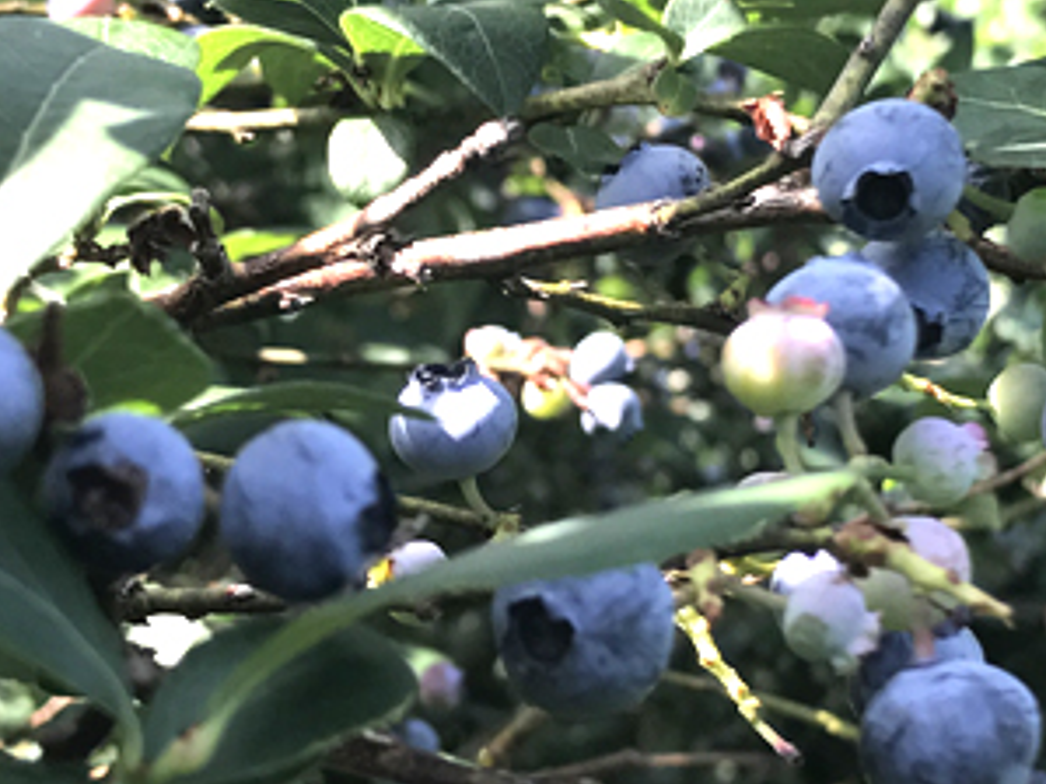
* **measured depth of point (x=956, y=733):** 8.0 in
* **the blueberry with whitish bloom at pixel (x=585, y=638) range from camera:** 7.5 in
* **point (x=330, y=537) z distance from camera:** 7.0 in
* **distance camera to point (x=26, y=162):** 7.4 in
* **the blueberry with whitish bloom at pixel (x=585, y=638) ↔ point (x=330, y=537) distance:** 1.0 in
